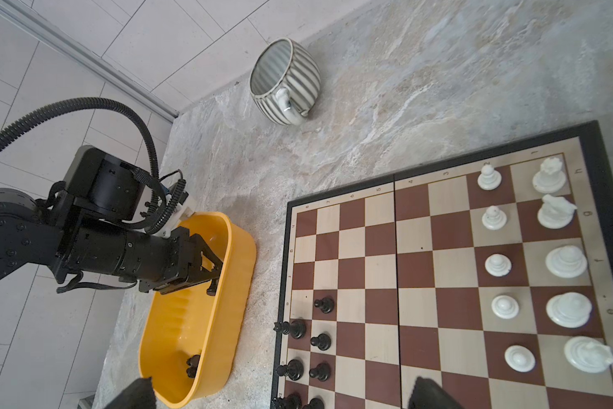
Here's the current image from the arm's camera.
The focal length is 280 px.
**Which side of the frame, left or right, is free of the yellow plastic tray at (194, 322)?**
right

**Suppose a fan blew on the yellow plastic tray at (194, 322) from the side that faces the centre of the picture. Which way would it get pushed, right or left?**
left

